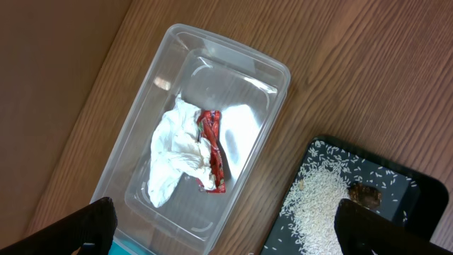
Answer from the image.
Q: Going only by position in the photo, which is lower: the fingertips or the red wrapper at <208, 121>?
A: the fingertips
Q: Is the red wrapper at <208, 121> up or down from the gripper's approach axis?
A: down
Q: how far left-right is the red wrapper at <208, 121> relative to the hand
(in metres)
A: left: 0.029
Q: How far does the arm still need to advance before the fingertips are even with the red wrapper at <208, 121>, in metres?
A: 0.285
